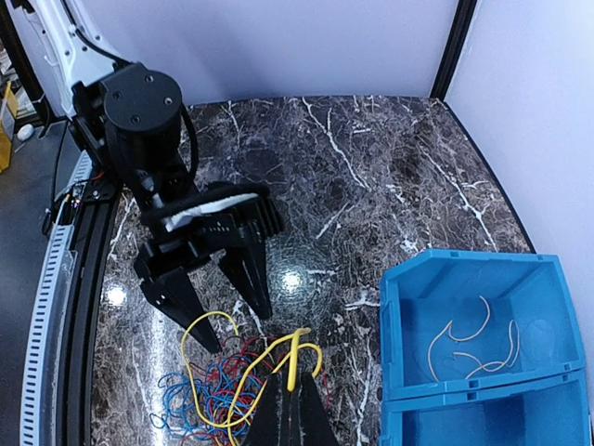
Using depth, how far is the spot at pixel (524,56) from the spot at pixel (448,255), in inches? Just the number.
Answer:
17.7
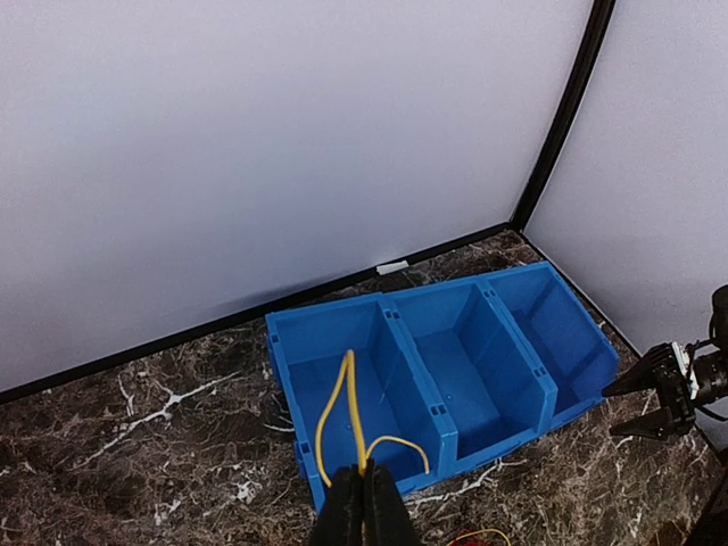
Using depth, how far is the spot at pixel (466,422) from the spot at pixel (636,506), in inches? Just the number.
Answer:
12.7
